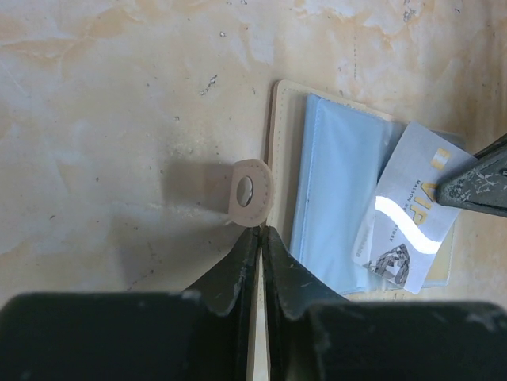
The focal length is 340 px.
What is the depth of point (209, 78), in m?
0.14
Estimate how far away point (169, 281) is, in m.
0.14
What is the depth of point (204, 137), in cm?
13.8
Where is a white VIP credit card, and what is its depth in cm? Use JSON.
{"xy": [413, 221], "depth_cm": 19.4}
